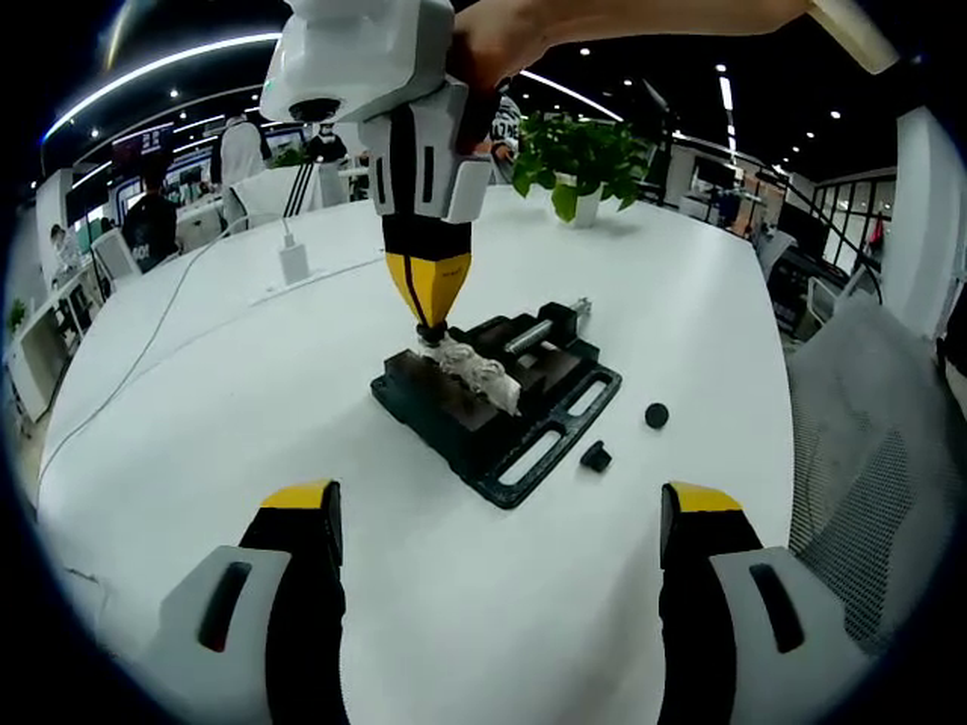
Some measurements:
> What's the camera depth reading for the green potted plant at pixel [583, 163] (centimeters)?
~61.5 centimetres
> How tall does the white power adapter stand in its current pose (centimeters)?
~6.2 centimetres
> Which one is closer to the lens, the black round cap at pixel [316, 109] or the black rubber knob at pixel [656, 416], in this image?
the black round cap
